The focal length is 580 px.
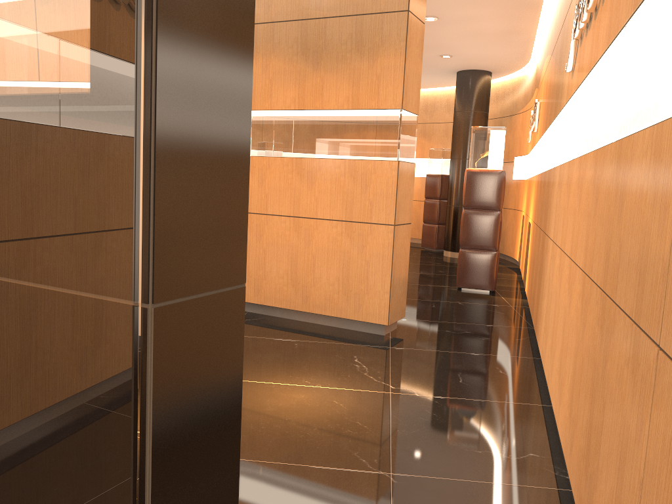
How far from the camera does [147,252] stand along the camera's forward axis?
141 centimetres

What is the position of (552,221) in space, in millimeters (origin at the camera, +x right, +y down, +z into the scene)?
(1536, -217, 4133)

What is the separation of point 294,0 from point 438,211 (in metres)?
6.94

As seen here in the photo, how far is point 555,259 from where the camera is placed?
3.68 metres

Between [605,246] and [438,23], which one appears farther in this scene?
[438,23]

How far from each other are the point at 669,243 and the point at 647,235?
0.66 feet

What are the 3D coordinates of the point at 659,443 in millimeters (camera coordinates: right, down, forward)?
(679, 402, 1220)

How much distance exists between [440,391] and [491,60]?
719 centimetres

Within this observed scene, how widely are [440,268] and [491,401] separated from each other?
5708mm

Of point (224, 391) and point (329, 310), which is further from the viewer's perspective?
point (329, 310)

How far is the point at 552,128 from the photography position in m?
4.92

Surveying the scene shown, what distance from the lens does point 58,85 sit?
1111 millimetres

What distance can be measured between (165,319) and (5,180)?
57 cm

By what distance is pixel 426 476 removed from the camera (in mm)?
2552

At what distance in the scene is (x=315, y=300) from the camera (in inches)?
200

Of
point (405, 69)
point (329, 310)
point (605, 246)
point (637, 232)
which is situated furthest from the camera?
point (329, 310)

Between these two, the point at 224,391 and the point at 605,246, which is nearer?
the point at 224,391

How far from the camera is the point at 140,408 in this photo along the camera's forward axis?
1.47 m

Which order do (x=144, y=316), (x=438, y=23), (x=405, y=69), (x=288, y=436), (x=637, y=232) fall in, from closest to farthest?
(x=144, y=316) < (x=637, y=232) < (x=288, y=436) < (x=405, y=69) < (x=438, y=23)

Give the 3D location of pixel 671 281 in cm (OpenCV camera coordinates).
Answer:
(71, 6, 124)

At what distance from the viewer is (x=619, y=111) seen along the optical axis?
6.56 ft

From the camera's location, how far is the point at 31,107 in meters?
1.06

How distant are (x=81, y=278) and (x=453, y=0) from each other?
20.4 ft
